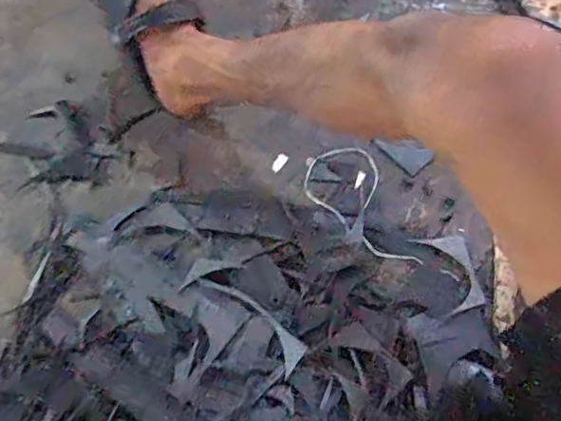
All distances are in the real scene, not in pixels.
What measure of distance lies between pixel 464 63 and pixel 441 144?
2.34 inches

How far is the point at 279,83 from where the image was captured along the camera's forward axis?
0.500 metres

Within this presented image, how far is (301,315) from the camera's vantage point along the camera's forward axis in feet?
2.025

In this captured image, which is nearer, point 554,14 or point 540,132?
point 540,132

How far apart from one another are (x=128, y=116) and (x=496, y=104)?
0.523 metres

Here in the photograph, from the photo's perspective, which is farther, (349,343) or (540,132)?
(349,343)

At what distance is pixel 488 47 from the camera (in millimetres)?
337

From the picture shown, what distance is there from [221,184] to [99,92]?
8.51 inches

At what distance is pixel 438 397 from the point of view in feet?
1.831

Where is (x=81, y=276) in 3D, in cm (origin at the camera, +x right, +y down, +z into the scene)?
(-23.1, 7.7, 69.0)

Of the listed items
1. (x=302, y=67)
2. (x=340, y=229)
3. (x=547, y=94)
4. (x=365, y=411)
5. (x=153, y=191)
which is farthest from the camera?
(x=153, y=191)

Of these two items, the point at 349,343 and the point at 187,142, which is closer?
the point at 349,343

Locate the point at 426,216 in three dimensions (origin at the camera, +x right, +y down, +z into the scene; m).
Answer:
(0.172, 0.007, 0.627)

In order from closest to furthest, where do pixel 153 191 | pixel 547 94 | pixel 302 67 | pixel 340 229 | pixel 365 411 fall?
pixel 547 94, pixel 302 67, pixel 365 411, pixel 340 229, pixel 153 191

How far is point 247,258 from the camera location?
652mm

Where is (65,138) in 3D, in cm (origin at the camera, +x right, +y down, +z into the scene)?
(-26.9, -9.2, 74.4)

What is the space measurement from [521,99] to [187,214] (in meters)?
0.447

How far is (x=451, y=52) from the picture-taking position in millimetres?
349

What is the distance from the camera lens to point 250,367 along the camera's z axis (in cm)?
60.6

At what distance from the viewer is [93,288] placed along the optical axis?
683 millimetres

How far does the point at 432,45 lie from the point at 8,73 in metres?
0.635

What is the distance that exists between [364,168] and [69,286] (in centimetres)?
37.6

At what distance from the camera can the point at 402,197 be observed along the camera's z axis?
25.24 inches
